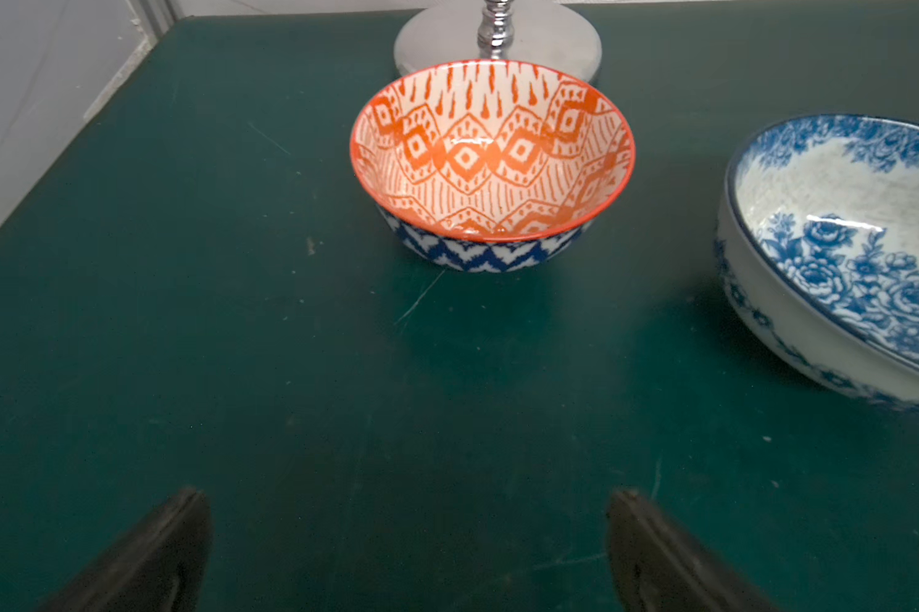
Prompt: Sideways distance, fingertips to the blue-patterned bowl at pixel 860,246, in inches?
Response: right by 7.9

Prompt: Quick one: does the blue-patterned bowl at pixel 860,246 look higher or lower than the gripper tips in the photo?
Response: higher

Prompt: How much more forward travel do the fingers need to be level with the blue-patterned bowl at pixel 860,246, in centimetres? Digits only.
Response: 10.7

